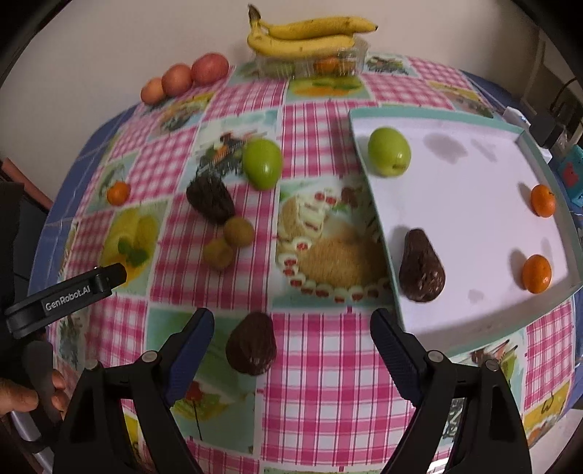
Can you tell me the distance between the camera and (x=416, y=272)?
0.127 m

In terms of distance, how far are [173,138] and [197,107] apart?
0.077 meters

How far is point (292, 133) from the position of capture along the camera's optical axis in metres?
0.230

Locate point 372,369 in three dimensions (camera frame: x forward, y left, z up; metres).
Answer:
(0.135, -0.059, -0.085)

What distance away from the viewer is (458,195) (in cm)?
16.5

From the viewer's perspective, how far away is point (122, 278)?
0.159m

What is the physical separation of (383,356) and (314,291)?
8.1 cm

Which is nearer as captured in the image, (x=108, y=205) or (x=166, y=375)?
(x=166, y=375)

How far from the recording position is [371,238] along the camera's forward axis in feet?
0.563

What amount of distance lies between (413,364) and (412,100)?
0.311m

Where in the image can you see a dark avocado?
(251, 343)

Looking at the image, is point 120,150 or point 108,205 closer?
point 108,205

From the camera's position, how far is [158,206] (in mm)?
229

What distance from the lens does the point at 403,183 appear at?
179mm

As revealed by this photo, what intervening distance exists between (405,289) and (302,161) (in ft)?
0.504

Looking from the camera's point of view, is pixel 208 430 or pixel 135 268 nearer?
pixel 208 430

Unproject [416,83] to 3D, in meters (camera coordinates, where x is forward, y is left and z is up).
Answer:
(0.247, -0.208, 0.275)

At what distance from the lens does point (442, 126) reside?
7.47 inches
